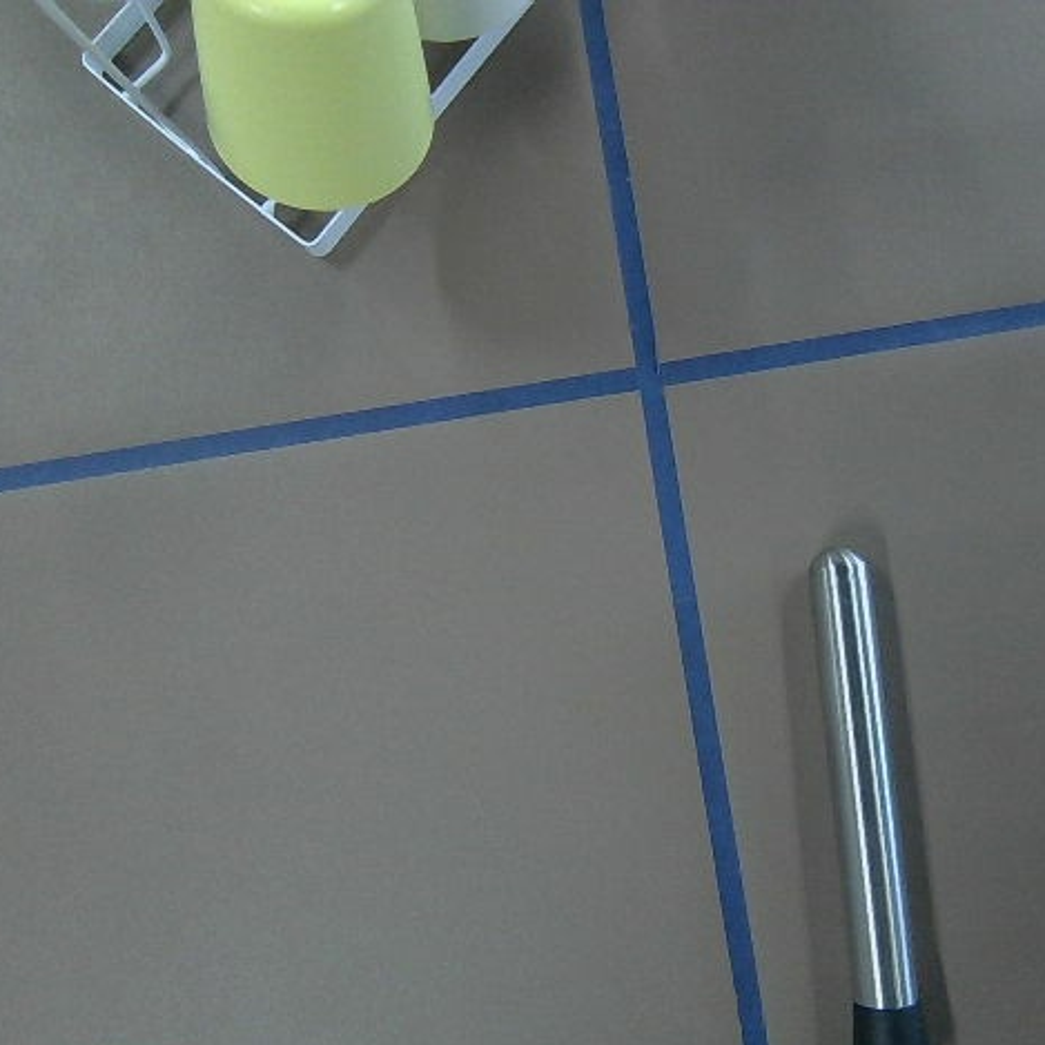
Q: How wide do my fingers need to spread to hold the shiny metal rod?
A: 0.8 inches
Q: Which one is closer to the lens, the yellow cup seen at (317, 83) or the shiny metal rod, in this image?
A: the yellow cup
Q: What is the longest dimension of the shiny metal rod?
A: 6.8 inches
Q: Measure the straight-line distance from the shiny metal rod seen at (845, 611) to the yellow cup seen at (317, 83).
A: 10.1 inches
